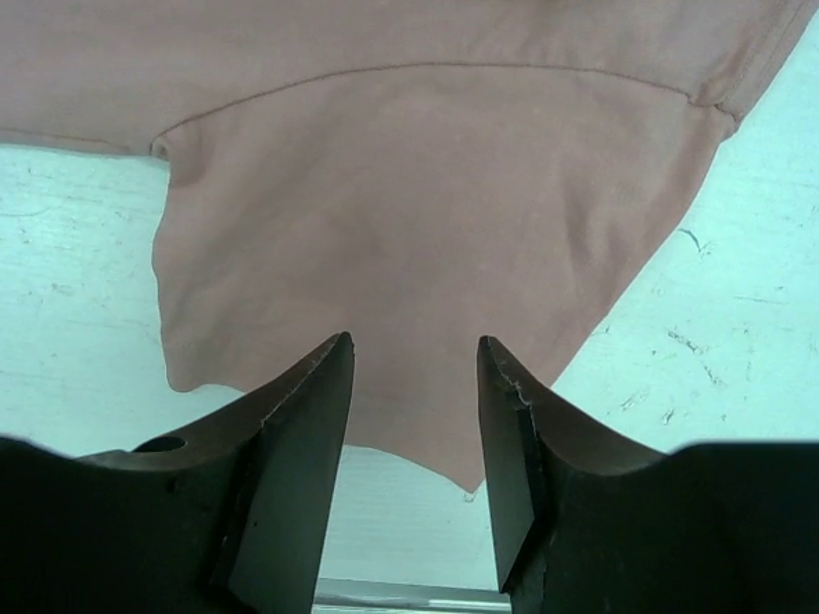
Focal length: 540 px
> How far would the fingers have to move in a straight line to touch the cloth @ (431, 148)?
3.5 inches
